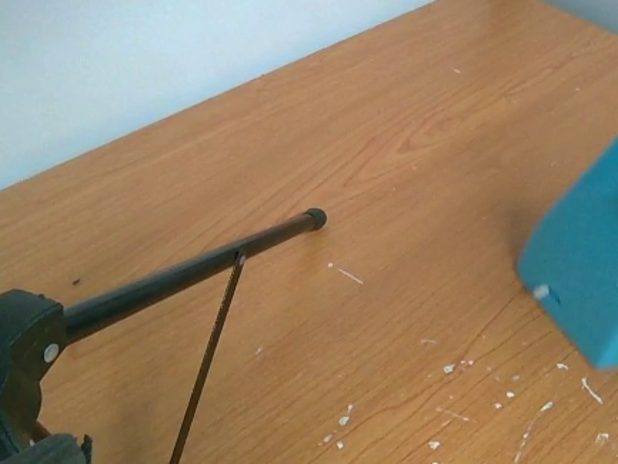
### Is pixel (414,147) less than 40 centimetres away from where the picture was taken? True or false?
False.

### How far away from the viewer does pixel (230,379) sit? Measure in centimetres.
It's about 38.0 centimetres away.

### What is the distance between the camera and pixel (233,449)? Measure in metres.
0.347 metres, roughly.

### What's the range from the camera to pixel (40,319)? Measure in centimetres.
Approximately 18.9 centimetres.

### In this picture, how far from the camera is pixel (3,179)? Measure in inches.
Roughly 20.5 inches.

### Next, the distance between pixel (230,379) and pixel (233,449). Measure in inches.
They're about 1.9 inches apart.

